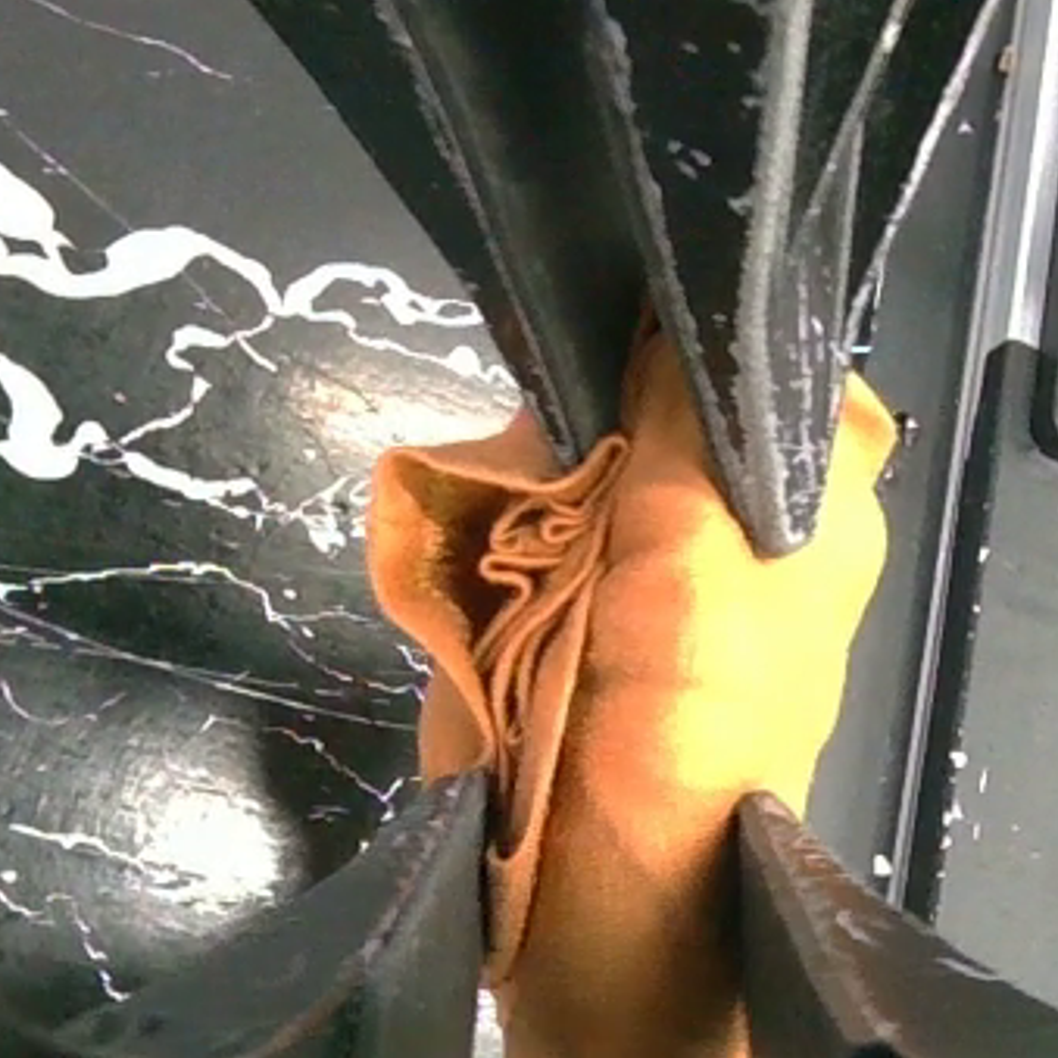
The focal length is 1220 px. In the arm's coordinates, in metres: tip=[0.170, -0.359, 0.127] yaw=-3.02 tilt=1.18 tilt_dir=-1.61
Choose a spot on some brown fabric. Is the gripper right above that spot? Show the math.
Brown fabric: pixel (638, 669)
Where the gripper would land: (616, 821)
Error right in the image ≈ -0.004 m
Error up in the image ≈ 0.015 m
Image right, in the arm's axes = (cos(yaw), sin(yaw)) = (cos(-3.02), sin(-3.02)) = (-0.993, -0.121)
Image up, in the arm's axes = (-sin(yaw), cos(yaw)) = (0.121, -0.993)
Move = error right × image right + error up × image up = -0.004 × (-0.993, -0.121) + 0.015 × (0.121, -0.993) = (0.006, -0.014) m
New position = tip + move = (0.170, -0.359) + (0.006, -0.014) = (0.176, -0.373) m
Length of the move = √(0.006² + (-0.014)²) = 0.015 m
Lined up (within 0.02 m)? 0.015 < 0.02, so yes
